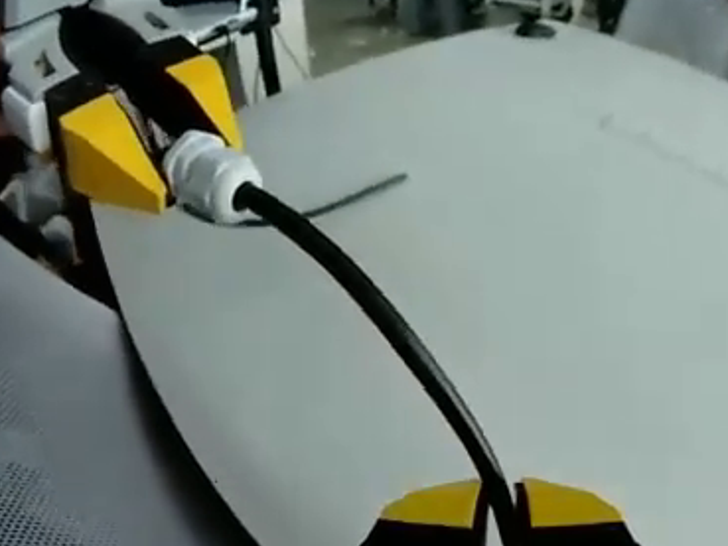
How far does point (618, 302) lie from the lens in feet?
0.868

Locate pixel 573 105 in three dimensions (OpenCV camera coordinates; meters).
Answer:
(0.288, -0.249, 0.513)

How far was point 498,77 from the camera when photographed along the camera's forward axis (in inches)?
23.79

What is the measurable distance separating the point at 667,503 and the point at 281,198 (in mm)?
410

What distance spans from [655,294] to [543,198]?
0.145 metres

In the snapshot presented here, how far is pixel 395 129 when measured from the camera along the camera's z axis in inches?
19.35

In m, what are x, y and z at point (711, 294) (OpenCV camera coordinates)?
(0.276, 0.017, 0.251)

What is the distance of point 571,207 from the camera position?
348 millimetres

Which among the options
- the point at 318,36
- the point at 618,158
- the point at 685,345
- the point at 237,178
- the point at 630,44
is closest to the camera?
the point at 237,178

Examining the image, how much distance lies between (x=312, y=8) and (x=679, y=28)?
4.567 m

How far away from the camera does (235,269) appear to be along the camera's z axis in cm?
35.1

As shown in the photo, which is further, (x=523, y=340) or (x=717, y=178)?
(x=717, y=178)

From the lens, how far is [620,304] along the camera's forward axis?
10.36 inches

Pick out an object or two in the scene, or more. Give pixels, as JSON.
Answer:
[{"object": "cable gland", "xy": [208, 178]}]

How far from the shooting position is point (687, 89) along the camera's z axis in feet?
1.909

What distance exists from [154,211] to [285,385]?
0.574 ft

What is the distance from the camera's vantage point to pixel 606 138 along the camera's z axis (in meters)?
0.438

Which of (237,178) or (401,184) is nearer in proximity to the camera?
(237,178)
